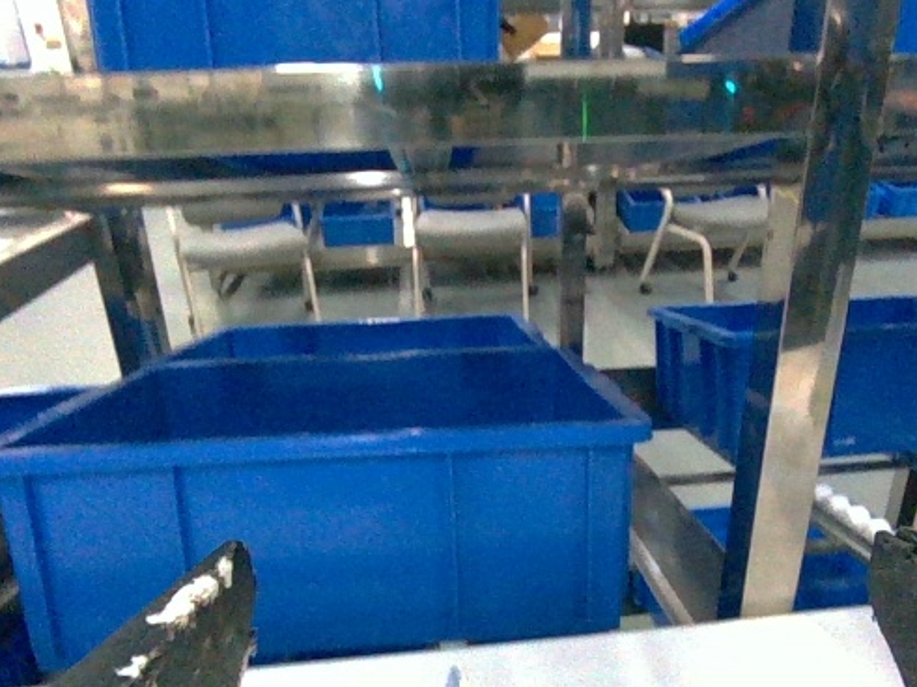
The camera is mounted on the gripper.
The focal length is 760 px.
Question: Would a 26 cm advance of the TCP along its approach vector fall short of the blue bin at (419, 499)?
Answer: yes

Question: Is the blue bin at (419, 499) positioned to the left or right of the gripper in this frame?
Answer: left

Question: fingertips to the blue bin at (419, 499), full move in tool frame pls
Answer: 6.8 cm to the left; 26.8 cm down; 34.9 cm forward

